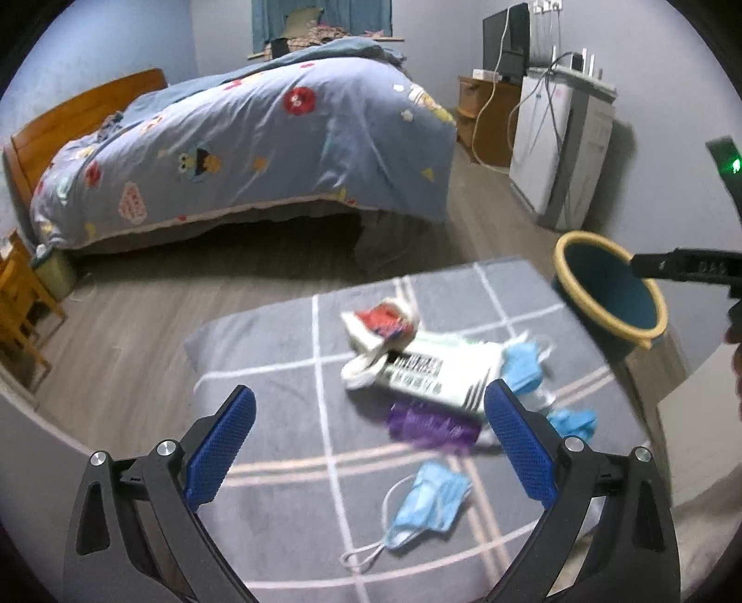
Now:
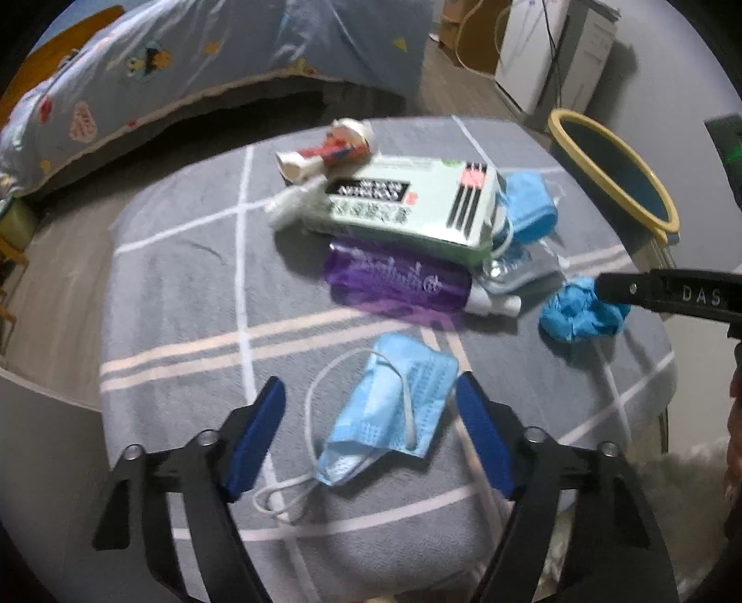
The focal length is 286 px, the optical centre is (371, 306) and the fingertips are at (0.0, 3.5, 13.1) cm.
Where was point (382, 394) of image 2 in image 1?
[425, 498]
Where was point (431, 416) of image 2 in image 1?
[452, 509]
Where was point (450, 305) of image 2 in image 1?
[467, 442]
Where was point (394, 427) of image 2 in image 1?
[431, 515]
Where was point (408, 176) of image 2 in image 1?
[441, 353]
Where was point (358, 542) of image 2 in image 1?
[404, 583]
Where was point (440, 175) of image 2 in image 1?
[463, 353]
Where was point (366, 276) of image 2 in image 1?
[415, 427]
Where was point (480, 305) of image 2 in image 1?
[485, 441]
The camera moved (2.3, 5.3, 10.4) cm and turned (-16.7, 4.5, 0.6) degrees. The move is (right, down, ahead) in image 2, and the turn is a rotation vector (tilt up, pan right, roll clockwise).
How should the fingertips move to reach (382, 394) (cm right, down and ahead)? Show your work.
Match in image 1: (425, 498)
Lens distortion: too large to triangulate
Depth by eye ≈ 12.7 cm
Right of the camera = (x − centre x) × depth / focal length = (382 − 371) × 12.7 / 286 = 0.5 cm
Down from the camera = (y − centre y) × depth / focal length = (394 − 306) × 12.7 / 286 = 3.9 cm
From the fingertips = (right, down, depth) − fingertips = (0.5, 3.9, 12.7) − (0.0, 3.5, 13.1) = (0.5, 0.4, -0.4) cm
Between the fingers? yes
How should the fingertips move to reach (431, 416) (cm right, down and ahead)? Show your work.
Match in image 1: (452, 509)
Lens distortion: too large to triangulate
Depth by eye ≈ 13.1 cm
Right of the camera ≈ 3.0 cm
Down from the camera ≈ 5.4 cm
From the fingertips = (right, down, depth) − fingertips = (3.0, 5.4, 13.1) − (0.0, 3.5, 13.1) = (3.0, 1.9, 0.0) cm
Between the fingers? no
